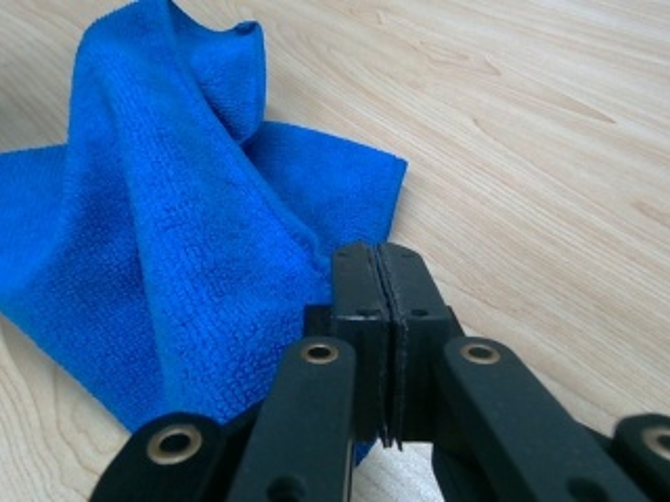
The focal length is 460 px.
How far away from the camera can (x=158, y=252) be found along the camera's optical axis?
0.13 meters

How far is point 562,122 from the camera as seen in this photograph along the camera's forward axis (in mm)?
249

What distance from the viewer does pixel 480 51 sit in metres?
0.30

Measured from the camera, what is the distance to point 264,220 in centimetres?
15.3

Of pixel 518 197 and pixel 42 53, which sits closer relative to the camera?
pixel 518 197

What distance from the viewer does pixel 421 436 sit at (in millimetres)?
78

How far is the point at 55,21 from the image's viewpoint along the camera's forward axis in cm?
34.8

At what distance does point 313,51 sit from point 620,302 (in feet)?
0.78

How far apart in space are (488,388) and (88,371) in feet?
0.43

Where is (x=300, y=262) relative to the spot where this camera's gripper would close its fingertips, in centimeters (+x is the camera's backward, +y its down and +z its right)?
(-3.2, -0.3, -1.9)

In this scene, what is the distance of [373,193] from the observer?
201 millimetres

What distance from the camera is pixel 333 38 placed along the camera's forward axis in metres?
0.32

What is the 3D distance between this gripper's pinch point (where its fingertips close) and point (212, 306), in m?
0.04

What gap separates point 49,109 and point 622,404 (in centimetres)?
32.9

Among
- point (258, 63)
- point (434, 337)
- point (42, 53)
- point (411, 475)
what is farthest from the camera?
point (42, 53)

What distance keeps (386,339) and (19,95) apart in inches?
12.43

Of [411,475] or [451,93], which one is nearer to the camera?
[411,475]

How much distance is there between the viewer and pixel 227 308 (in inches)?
4.61

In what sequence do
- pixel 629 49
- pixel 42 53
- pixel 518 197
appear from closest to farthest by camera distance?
pixel 518 197
pixel 629 49
pixel 42 53

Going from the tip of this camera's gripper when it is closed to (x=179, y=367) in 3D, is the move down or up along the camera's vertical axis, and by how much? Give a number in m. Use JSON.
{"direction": "down", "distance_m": 0.021}

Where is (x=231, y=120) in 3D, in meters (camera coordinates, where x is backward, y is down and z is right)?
(-0.195, -0.056, -0.045)

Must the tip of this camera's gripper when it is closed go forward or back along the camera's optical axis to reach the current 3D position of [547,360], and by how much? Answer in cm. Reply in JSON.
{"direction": "forward", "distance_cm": 5.2}

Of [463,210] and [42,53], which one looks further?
[42,53]

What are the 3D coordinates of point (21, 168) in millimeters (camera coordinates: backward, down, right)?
(-189, -35, -131)

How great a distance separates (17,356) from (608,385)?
21.7cm

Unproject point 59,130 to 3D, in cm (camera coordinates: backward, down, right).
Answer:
(-26.1, -7.0, -16.0)

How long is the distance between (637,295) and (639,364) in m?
0.03
